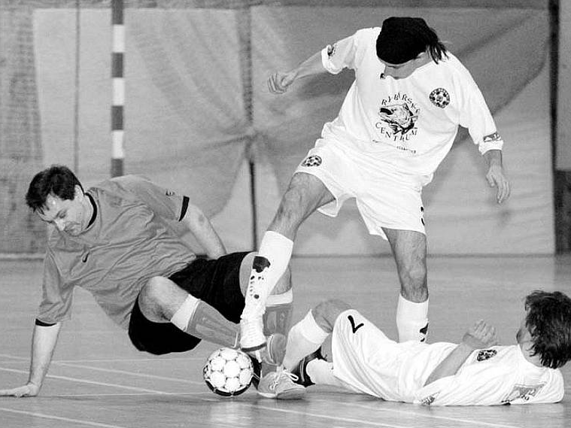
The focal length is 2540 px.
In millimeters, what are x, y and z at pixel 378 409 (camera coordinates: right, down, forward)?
(399, 843, 10961)

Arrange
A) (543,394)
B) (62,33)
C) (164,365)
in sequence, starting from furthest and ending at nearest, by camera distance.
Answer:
(62,33) > (164,365) > (543,394)

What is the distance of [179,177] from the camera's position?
29157 millimetres

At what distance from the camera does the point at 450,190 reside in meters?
30.5

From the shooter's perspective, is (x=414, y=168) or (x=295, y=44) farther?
(x=295, y=44)

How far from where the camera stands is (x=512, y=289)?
2247 cm

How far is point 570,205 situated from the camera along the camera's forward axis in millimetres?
32999

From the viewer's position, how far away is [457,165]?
100ft

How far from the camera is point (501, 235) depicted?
31.1m

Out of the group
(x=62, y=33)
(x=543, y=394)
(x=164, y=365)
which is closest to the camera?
(x=543, y=394)

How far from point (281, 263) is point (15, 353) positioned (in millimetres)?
3116

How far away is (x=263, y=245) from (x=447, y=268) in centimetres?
1554

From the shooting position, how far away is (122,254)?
39.8 ft

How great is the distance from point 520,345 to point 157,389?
6.82 feet

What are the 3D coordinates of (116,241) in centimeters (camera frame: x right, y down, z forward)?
(-80, 13, 1209)

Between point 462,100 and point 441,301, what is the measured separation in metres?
7.57

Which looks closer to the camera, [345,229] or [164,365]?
[164,365]

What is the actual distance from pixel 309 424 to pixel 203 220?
281 centimetres

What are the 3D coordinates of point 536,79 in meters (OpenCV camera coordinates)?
(3.06, -1.64, 30.97)

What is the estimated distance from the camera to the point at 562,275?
25.4 meters

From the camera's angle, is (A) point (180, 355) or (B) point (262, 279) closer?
(B) point (262, 279)

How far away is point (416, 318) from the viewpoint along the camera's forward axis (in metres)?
13.0

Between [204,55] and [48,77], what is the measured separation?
1.90 meters
